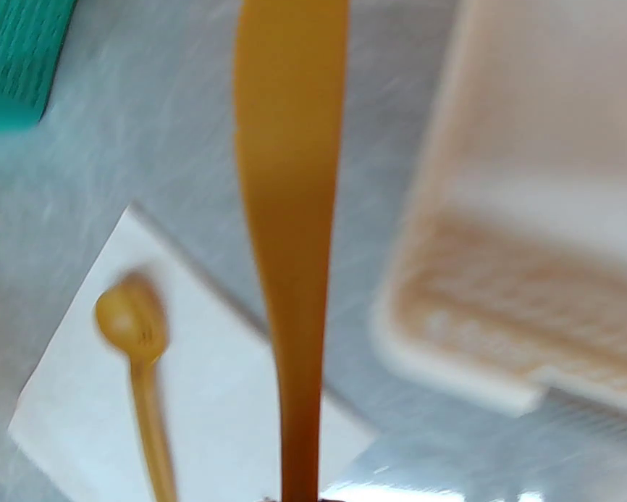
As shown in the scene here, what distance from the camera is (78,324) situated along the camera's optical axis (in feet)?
0.952

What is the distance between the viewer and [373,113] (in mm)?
247

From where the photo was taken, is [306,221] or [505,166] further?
[505,166]

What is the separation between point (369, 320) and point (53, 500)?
287 millimetres

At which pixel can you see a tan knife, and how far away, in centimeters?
(291, 158), 6.0 centimeters

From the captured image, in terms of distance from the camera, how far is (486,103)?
22.9 cm

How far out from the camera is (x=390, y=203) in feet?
0.801

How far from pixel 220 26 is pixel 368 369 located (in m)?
0.216

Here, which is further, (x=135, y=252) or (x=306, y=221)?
(x=135, y=252)

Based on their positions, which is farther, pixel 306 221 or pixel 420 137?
pixel 420 137

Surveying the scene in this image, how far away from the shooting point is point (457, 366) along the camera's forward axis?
6.14 inches

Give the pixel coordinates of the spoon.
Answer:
[137, 330]

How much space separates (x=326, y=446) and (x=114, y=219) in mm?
185

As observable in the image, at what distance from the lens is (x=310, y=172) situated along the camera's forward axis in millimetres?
61

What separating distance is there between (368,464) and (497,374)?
0.121 metres

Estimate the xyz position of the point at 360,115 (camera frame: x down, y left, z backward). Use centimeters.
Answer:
(-7.1, -2.5, -24.8)

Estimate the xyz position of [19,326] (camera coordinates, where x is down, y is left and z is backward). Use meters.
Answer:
(0.054, 0.216, -0.307)

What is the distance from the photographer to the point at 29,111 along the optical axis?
0.914 ft

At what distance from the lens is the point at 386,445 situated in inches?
9.58
